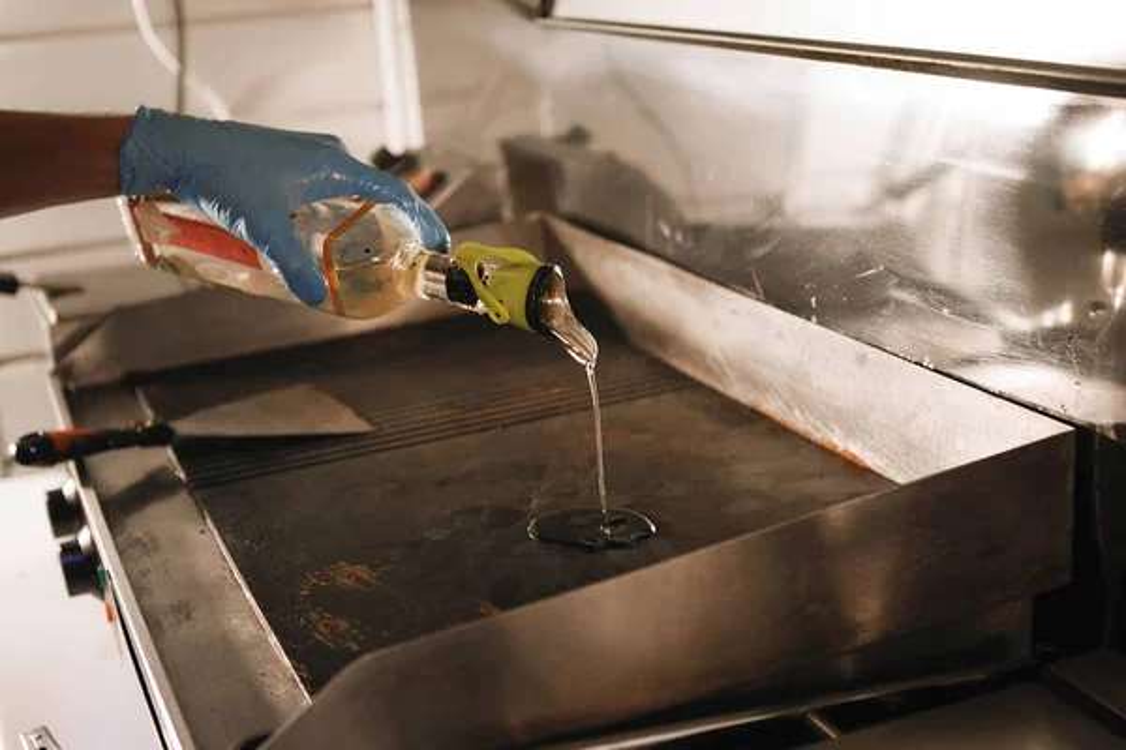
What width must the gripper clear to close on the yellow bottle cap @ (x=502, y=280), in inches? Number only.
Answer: 1.6
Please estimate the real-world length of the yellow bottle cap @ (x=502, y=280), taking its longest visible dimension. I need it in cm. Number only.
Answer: 6.0
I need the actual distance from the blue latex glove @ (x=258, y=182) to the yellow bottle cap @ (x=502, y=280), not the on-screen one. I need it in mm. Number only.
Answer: 173
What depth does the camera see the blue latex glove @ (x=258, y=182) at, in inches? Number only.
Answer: 42.3
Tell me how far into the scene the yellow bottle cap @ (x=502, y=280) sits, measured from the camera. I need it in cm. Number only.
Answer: 101.7
